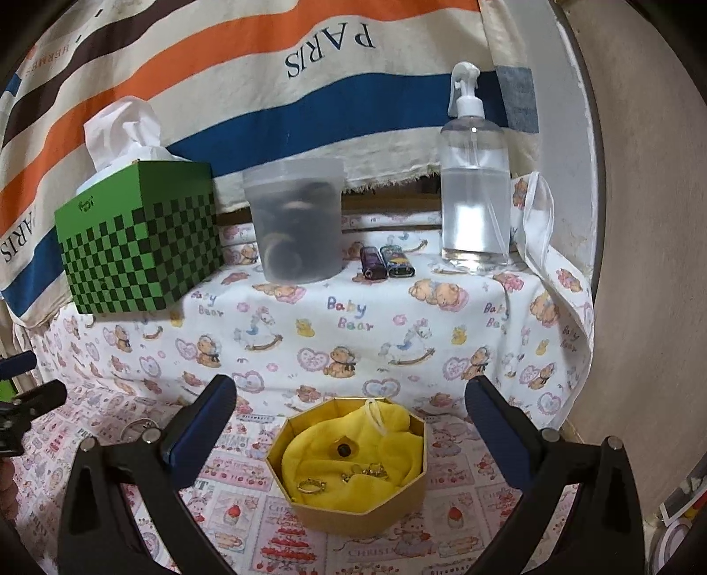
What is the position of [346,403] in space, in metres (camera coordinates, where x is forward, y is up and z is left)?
(0.240, -0.098, 0.005)

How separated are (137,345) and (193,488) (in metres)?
0.172

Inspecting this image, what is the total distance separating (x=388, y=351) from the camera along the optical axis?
22.2 centimetres

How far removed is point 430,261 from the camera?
25.3cm

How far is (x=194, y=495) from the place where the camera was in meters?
0.160

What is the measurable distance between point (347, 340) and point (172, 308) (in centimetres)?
17.0

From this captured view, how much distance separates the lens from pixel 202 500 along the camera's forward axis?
6.19 inches

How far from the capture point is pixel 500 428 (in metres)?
0.071

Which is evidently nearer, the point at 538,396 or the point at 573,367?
the point at 573,367

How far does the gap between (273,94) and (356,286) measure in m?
0.240

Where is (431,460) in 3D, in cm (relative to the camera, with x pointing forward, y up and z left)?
(20.6, -14.6, -7.2)

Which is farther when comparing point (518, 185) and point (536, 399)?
point (536, 399)

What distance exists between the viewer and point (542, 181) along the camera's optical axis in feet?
0.639

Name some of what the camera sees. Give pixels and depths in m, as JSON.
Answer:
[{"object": "octagonal box", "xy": [354, 469], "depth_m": 0.184}, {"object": "green checked tissue box", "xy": [142, 248], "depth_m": 0.176}]

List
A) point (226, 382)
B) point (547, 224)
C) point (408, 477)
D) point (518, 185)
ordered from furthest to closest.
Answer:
point (518, 185)
point (547, 224)
point (408, 477)
point (226, 382)

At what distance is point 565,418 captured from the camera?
0.217 metres

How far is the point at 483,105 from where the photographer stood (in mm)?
188

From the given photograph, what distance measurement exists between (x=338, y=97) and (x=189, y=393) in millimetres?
361
